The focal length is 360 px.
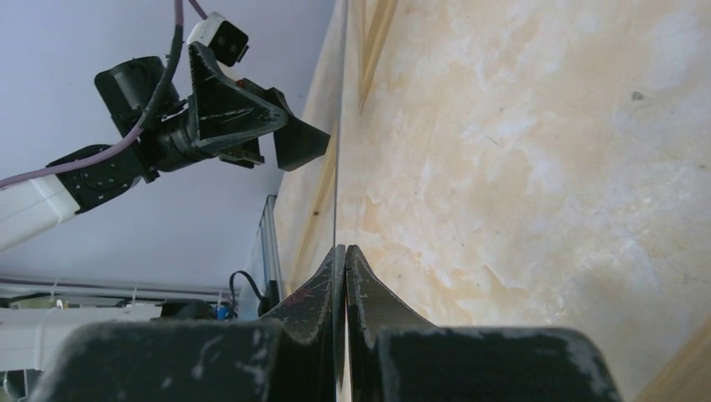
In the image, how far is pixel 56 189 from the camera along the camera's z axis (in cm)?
35.9

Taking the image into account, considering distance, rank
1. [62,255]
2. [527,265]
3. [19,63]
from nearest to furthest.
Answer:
1. [527,265]
2. [19,63]
3. [62,255]

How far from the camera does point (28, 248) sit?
2.155 ft

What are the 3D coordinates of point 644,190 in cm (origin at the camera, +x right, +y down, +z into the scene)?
(9.5, -0.4, 11.8)

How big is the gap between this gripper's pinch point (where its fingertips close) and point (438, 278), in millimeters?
81

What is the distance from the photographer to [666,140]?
11.4 centimetres

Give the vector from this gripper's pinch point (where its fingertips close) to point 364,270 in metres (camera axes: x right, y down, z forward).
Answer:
(0.007, 0.001, -0.035)

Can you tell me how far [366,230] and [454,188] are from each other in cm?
11.1

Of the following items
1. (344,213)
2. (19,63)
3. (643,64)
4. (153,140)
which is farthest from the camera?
(19,63)

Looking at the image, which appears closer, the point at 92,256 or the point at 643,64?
the point at 643,64

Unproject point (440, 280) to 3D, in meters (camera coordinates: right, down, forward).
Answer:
(0.048, 0.044, 0.205)

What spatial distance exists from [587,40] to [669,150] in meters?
0.058

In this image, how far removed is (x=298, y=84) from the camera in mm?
596

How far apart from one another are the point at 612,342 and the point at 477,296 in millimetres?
64

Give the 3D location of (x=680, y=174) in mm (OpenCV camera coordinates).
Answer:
(99, -9, 109)

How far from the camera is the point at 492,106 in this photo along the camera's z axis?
18.8cm

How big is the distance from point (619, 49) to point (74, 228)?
812 millimetres

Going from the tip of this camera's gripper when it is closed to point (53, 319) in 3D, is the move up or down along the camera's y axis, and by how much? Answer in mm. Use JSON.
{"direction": "down", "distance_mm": 107}

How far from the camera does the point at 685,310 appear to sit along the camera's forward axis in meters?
0.104

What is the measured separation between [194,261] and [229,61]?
0.509 m

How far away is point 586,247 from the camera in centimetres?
13.2

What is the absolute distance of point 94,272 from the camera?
2.357 feet

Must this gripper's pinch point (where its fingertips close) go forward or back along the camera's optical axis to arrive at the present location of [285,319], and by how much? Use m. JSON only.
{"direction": "back", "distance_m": 0.073}

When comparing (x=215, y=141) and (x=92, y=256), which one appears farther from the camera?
(x=92, y=256)

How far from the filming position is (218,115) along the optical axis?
320 mm

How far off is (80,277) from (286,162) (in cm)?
59.8

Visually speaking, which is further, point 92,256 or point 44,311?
point 92,256
